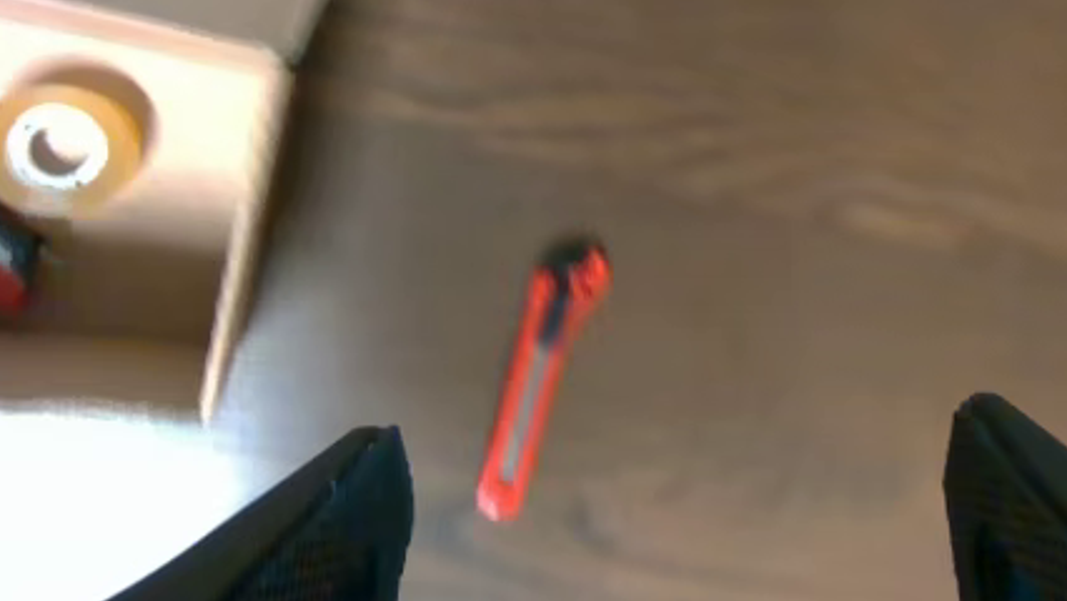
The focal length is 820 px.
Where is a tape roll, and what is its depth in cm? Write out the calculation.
Location: (61, 136)
Opposite edges: (58, 83), (58, 216)
Span in the image = 216 - 83 = 133 px
Physical span ≈ 5.6 cm
Depth = focal length · physical span / span in the image = 820 · 5.6 / 133 = 34.5 cm
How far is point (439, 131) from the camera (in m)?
0.412
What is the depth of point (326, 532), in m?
0.074
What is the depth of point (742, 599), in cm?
49.9
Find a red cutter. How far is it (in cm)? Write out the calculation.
Location: (567, 289)
Opposite edges: (479, 509), (585, 241)
Span in the image = √((585 - 479)² + (509 - 241)²) = 288 px
Physical span ≈ 15.3 cm
Depth = focal length · physical span / span in the image = 820 · 15.3 / 288 = 43.6 cm
